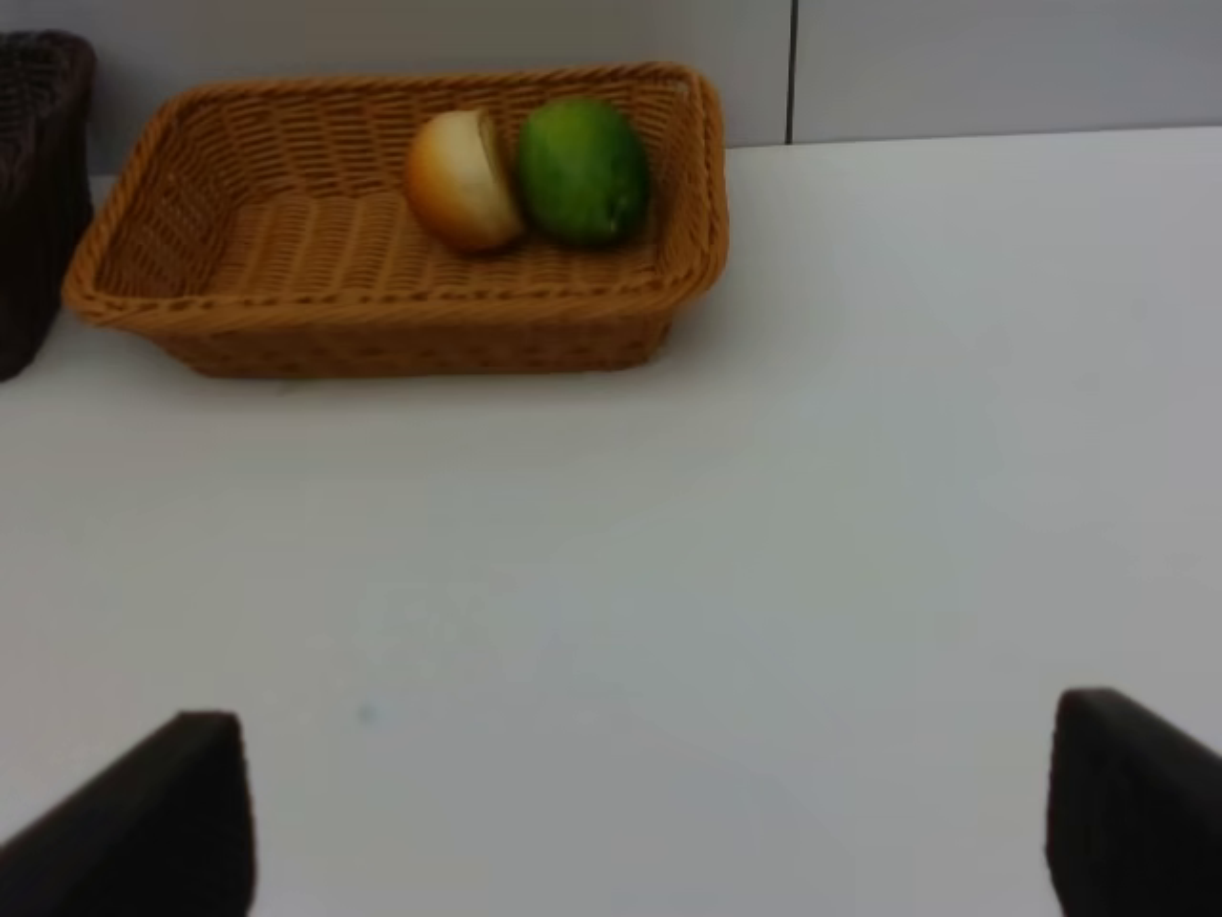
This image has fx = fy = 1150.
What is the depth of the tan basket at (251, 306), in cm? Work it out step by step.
True size ~ 27.8 cm
Opposite edges: (82, 242), (729, 212)
Apparent size = sqrt((729 - 82)**2 + (242 - 212)**2) = 648 px
Depth = focal length * true size / apparent size = 1150 * 27.8 / 648 = 49.3 cm
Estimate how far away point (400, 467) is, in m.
0.48
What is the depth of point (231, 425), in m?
0.51
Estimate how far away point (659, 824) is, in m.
0.36
